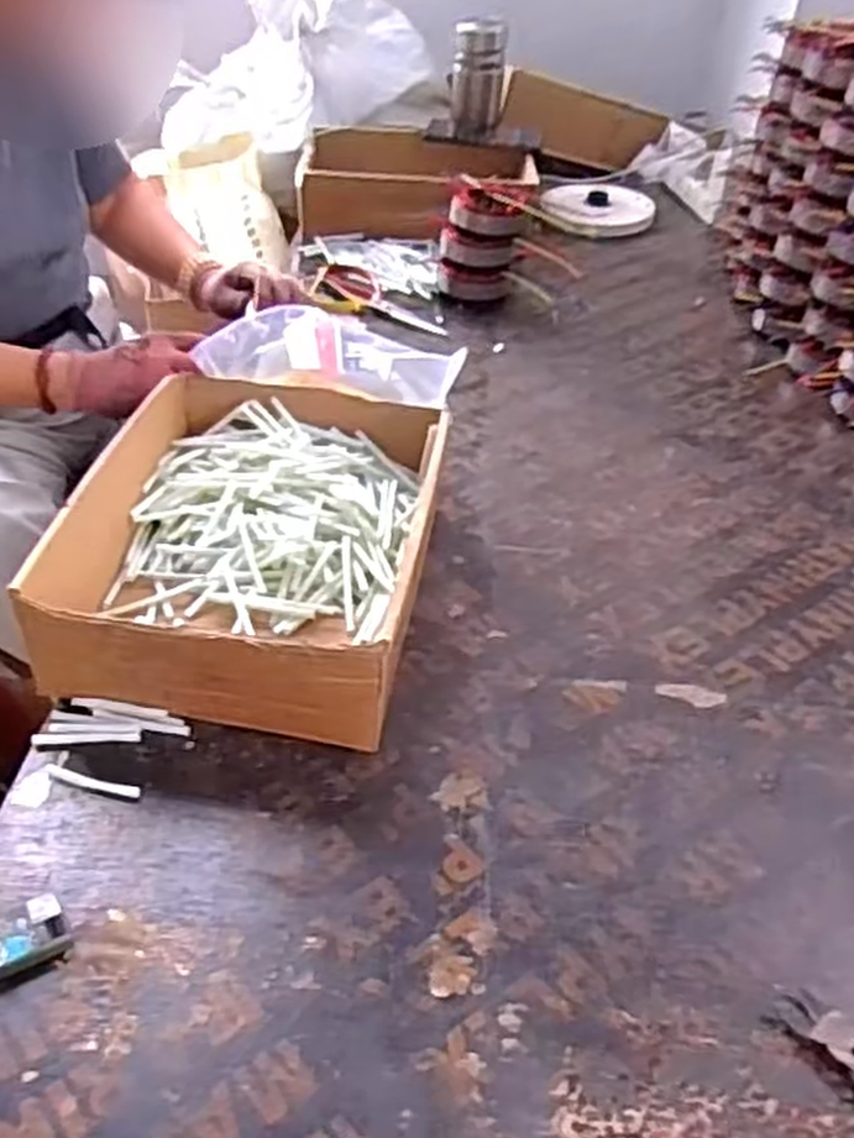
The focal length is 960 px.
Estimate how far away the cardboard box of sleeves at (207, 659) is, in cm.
72.2
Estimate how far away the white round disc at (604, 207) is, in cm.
136.5
